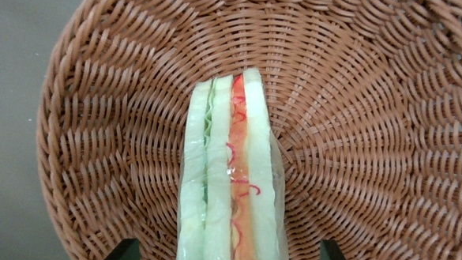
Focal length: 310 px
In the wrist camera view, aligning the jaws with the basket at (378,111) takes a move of 101 mm right and 67 mm up.
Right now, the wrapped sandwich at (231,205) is 28 mm from the gripper tips.
